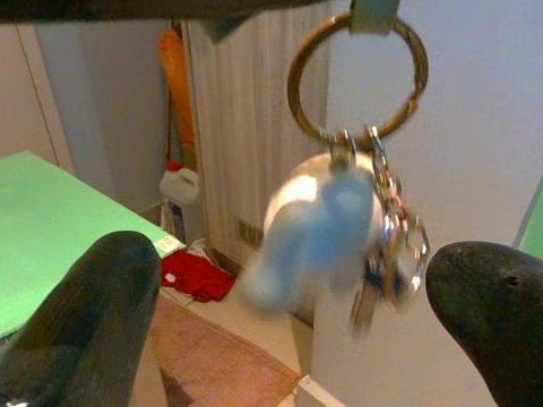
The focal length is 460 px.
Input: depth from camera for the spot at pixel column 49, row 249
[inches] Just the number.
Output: 20.5
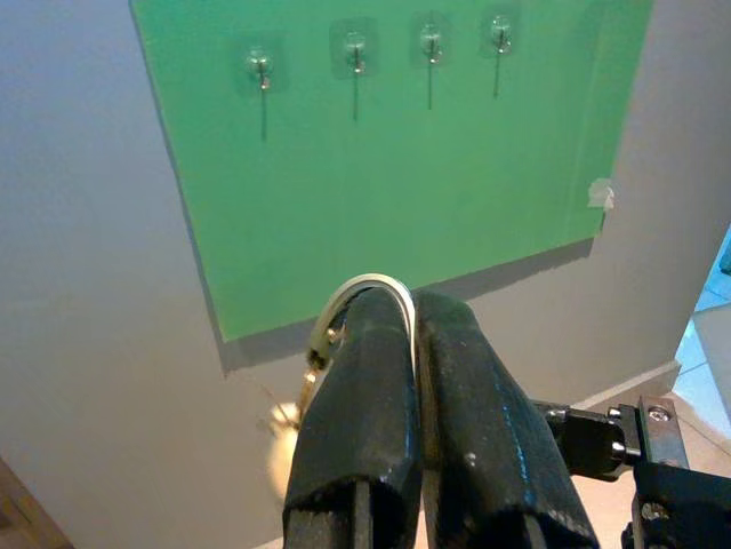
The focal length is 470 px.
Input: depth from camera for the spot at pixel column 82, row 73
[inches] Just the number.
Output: 15.2
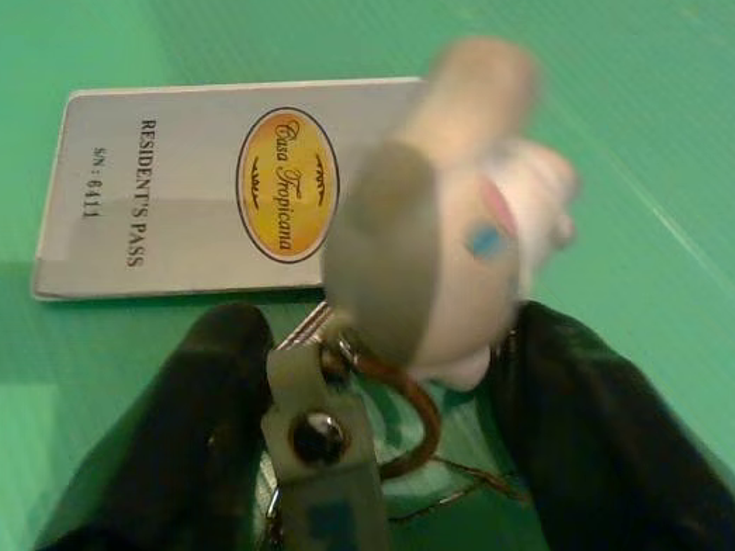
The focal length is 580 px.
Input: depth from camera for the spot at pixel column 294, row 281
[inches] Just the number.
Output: 4.3
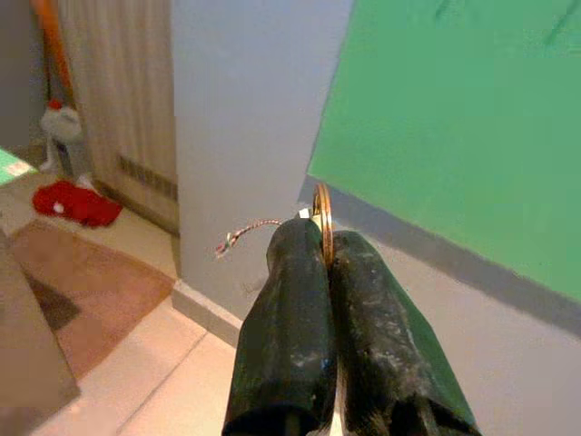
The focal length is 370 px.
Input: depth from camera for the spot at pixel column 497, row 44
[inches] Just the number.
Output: 13.7
